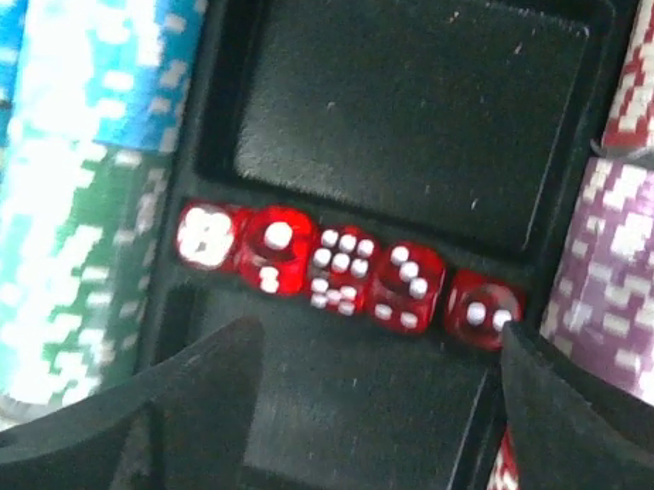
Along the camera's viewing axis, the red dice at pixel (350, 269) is 165 mm out.
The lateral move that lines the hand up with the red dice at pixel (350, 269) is 8 mm to the left.
